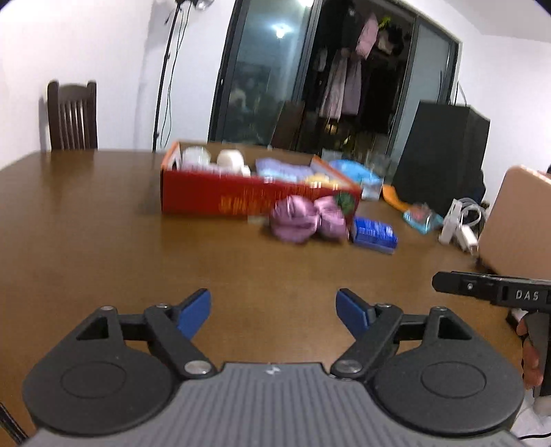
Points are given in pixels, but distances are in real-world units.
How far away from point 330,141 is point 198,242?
357.0 centimetres

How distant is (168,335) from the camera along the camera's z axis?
74 millimetres

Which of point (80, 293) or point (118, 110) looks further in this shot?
point (118, 110)

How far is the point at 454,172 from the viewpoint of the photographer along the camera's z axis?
1.657 ft

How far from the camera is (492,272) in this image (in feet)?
1.31

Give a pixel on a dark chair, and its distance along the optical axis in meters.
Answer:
[72,117], 0.691 meters

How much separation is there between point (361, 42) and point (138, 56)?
2103 millimetres

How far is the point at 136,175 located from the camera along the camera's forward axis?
47.1cm

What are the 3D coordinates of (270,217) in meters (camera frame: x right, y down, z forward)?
(-0.006, -0.019, 0.369)

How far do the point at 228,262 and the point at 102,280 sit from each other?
0.14m

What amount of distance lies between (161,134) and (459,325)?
1980mm

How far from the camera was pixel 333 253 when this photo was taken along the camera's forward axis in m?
0.35

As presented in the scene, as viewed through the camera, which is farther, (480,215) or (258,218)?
(480,215)

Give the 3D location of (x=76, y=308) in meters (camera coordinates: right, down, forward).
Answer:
(-0.179, 0.071, 0.174)

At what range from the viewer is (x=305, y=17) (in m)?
1.56

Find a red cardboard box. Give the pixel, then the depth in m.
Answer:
(220, 198), 0.361 m

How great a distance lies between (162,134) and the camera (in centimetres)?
167.9

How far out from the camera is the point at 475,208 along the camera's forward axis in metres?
0.50

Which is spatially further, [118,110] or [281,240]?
[118,110]

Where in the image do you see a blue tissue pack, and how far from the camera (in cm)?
(374, 234), 38.1 cm
